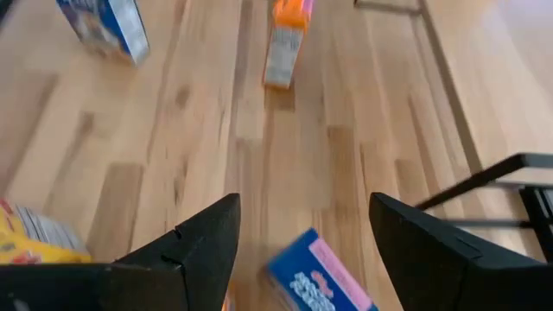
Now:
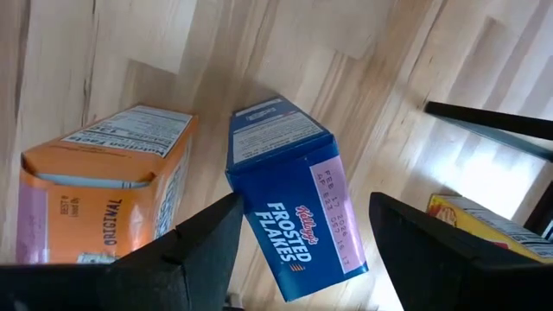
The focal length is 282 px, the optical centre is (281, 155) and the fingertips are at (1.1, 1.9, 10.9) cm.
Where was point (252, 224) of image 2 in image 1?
[290, 292]
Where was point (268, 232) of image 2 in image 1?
[300, 295]
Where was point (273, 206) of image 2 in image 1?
[298, 276]
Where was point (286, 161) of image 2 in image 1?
[296, 250]
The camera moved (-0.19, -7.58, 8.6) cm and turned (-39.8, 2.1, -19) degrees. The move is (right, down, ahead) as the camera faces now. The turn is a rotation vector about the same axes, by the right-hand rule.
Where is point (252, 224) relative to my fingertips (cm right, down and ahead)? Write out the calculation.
Same point in image 1: (290, 292)
Lens distortion: small
Corrected for the turn = (290, 292) rotated by (39.8, -2.1, 19) degrees = (269, 83)
Parallax in y = 83 − 224 = -141 px
Pixels from centre = 83 − 155 = -72 px
Depth = (focal length × move down − pixels from centre × move ahead) / parallax = (282 × (-7.58) − (-72) × 8.6) / (-141) = (-2137.56 − (-619.2)) / (-141) = -1518.36 / (-141) = 10.8 cm
Right of the camera = (x − centre x) × depth / focal length = (252 − 281) × 10.8 / 282 = -1.1 cm
Down from the camera = (y − centre y) × depth / focal length = (224 − 155) × 10.8 / 282 = 2.6 cm
From the fingertips = (right, down, depth) − fingertips = (-1.1, 2.6, 10.8) − (1.1, 1.9, 10.9) = (-2.2, 0.7, -0.1) cm
Between the fingers? maybe
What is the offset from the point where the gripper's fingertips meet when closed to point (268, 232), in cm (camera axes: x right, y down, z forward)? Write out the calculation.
Same point in image 1: (300, 295)
Lens distortion: small
Corrected for the turn = (300, 295) rotated by (39.8, -2.1, 19) degrees = (277, 88)
Parallax in y = 88 − 232 = -144 px
Pixels from centre = 88 − 155 = -67 px
Depth = (focal length × move down − pixels from centre × move ahead) / parallax = (282 × (-7.58) − (-67) × 8.6) / (-144) = (-2137.56 − (-576.2)) / (-144) = -1561.36 / (-144) = 10.8 cm
Right of the camera = (x − centre x) × depth / focal length = (268 − 281) × 10.8 / 282 = -0.5 cm
Down from the camera = (y − centre y) × depth / focal length = (232 − 155) × 10.8 / 282 = 2.9 cm
From the fingertips = (right, down, depth) − fingertips = (-0.5, 2.9, 10.8) − (1.1, 1.9, 10.9) = (-1.6, 1.0, -0.1) cm
Between the fingers? maybe
